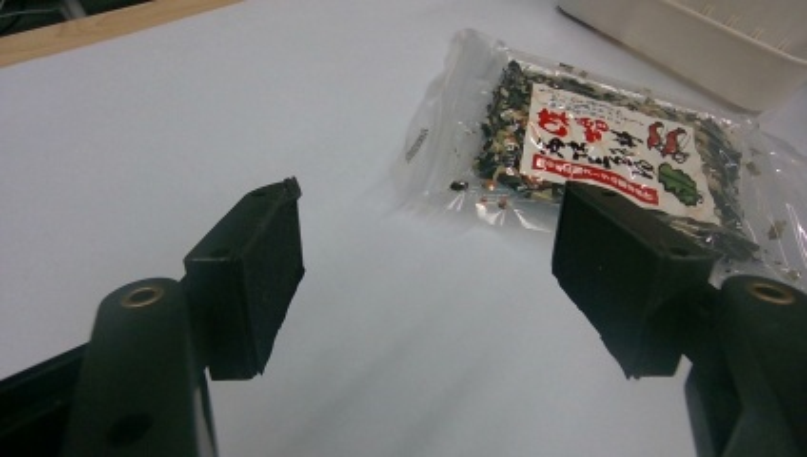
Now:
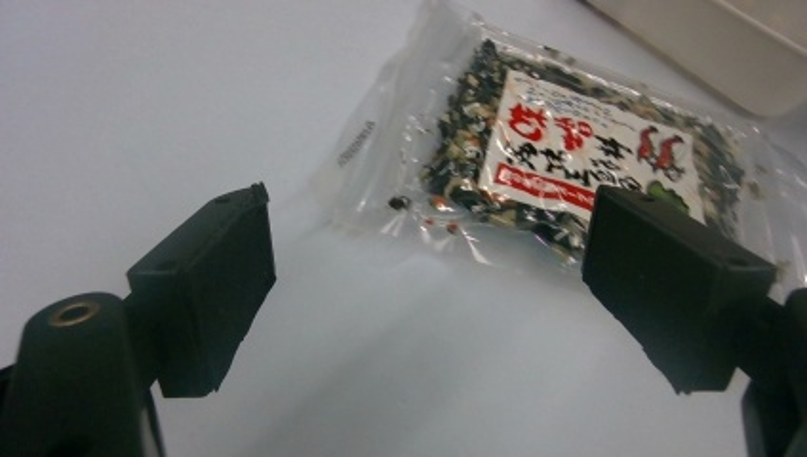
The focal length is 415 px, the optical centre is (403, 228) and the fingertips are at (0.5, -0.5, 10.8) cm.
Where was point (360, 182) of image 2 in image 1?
[424, 173]
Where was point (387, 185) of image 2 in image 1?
[447, 173]
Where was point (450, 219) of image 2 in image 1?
[500, 197]
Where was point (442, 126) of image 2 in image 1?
[485, 128]
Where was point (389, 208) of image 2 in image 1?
[450, 190]
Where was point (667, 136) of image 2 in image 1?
[671, 128]
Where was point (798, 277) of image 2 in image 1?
[794, 232]
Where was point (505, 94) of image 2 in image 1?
[532, 101]
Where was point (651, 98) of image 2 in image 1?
[655, 99]
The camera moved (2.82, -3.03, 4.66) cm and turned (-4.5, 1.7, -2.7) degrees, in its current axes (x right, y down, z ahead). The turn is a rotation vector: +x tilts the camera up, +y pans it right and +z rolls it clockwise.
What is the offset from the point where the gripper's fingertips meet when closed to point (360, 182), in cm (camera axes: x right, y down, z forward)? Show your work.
Match in image 1: (424, 173)
Lens distortion: small
With the camera's turn undone = (424, 173) rotated by (4.5, -1.7, 2.7) degrees = (415, 140)
Parallax in x = 415 - 360 = 55 px
Pixels from centre = 415 - 403 = 12 px
Depth = (focal length * move right - pixels from centre * move ahead) / parallax = (415 * 2.82 - 12 * 4.66) / 55 = (1170.3 - 55.92) / 55 = 1114.38 / 55 = 20.3 cm
Right of the camera = (x - centre x) * depth / focal length = (360 - 403) * 20.3 / 415 = -2.1 cm
Down from the camera = (y - centre y) * depth / focal length = (182 - 228) * 20.3 / 415 = -2.3 cm
From the fingertips = (right, down, depth) - fingertips = (-2.1, -2.3, 20.3) - (0.5, -0.5, 10.8) = (-2.6, -1.8, 9.5) cm
Is that point where the fingertips would close? no
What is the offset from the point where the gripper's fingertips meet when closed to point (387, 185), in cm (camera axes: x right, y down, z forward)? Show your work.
Match in image 1: (447, 173)
Lens distortion: small
With the camera's turn undone = (447, 173) rotated by (4.5, -1.7, 2.7) degrees = (438, 142)
Parallax in x = 438 - 387 = 51 px
Pixels from centre = 438 - 403 = 35 px
Depth = (focal length * move right - pixels from centre * move ahead) / parallax = (415 * 2.82 - 35 * 4.66) / 51 = (1170.3 - 163.1) / 51 = 1007.2 / 51 = 19.7 cm
Right of the camera = (x - centre x) * depth / focal length = (387 - 403) * 19.7 / 415 = -0.8 cm
Down from the camera = (y - centre y) * depth / focal length = (185 - 228) * 19.7 / 415 = -2.0 cm
From the fingertips = (right, down, depth) - fingertips = (-0.8, -2.0, 19.7) - (0.5, -0.5, 10.8) = (-1.3, -1.5, 8.9) cm
Is that point where the fingertips would close? no
